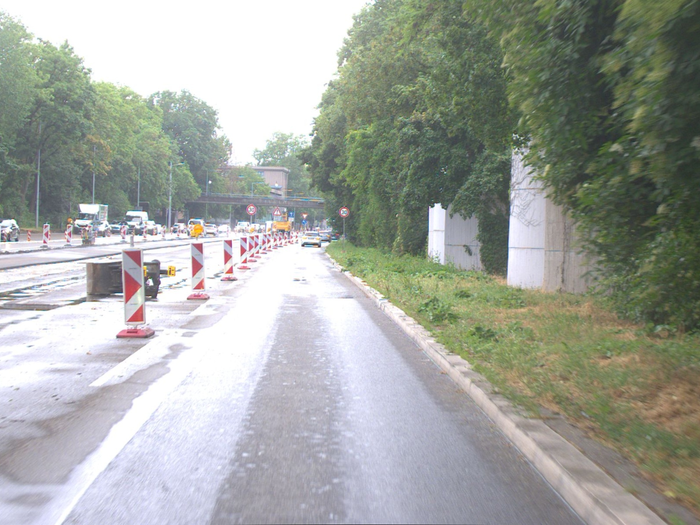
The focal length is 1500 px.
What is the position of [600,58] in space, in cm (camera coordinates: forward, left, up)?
(1078, -180, 146)

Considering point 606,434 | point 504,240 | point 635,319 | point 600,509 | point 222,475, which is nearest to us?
point 600,509

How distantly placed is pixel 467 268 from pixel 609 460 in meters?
34.5

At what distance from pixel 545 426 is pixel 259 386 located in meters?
4.65

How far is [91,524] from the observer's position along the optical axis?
7.84 metres

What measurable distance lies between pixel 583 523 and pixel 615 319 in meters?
16.4

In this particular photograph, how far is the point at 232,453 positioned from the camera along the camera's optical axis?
10229 millimetres

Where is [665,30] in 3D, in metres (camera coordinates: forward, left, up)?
(7.94, -1.67, 1.22)

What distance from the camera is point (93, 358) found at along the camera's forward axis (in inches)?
689

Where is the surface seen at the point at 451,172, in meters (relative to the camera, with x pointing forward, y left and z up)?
(46.71, -3.17, 2.79)

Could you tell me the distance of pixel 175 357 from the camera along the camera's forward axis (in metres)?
17.8

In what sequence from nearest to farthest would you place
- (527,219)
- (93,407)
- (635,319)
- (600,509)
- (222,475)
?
(600,509) → (222,475) → (93,407) → (635,319) → (527,219)

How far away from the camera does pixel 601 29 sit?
10.4 meters

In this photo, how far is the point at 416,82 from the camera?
178ft

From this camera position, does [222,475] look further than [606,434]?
No

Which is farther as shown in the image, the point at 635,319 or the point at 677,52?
the point at 635,319

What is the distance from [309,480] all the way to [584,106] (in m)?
3.04

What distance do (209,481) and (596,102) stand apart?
4.38m

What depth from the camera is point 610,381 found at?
42.6 feet

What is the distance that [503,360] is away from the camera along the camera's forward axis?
1567 centimetres

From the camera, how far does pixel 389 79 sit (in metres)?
55.9

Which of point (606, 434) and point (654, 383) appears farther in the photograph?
point (654, 383)

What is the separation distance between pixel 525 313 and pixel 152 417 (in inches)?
521
